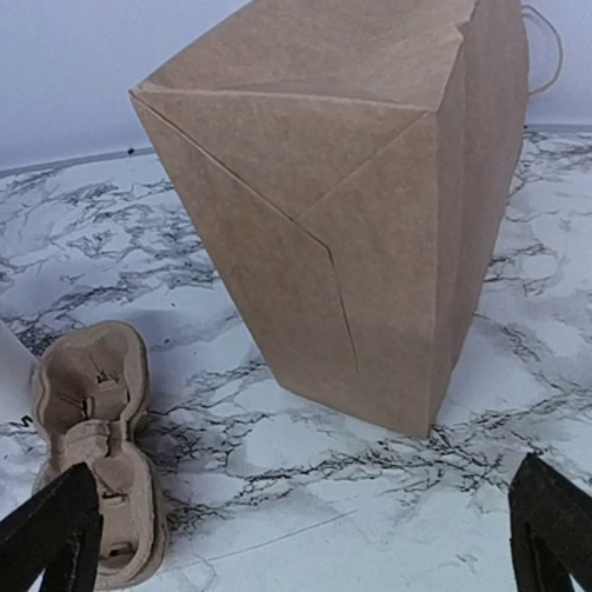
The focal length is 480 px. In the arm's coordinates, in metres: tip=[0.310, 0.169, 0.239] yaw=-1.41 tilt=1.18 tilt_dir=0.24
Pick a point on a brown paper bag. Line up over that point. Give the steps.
Brown paper bag: at (337, 130)
Going straight down, the gripper lands at: (375, 565)
Gap right in the image ≈ 0.016 m, after correcting for the viewing angle (in raw pixels, the point is left of the landing spot)
Gap up in the image ≈ 0.099 m
Image right, in the arm's axes = (cos(yaw), sin(yaw)) = (cos(-1.41), sin(-1.41)) = (0.160, -0.987)
Image up, in the arm's axes = (-sin(yaw), cos(yaw)) = (0.987, 0.160)
Move = gap right × image right + gap up × image up = 0.016 × (0.160, -0.987) + 0.099 × (0.987, 0.160) = (0.100, 0.000) m
Goal = tip + move = (0.310, 0.169) + (0.100, 0.000) = (0.410, 0.169) m
Length of the move = √(0.100² + 0.000²) = 0.100 m
Lined up before moving (within 0.02 m)? 0.100 ≥ 0.02, so no
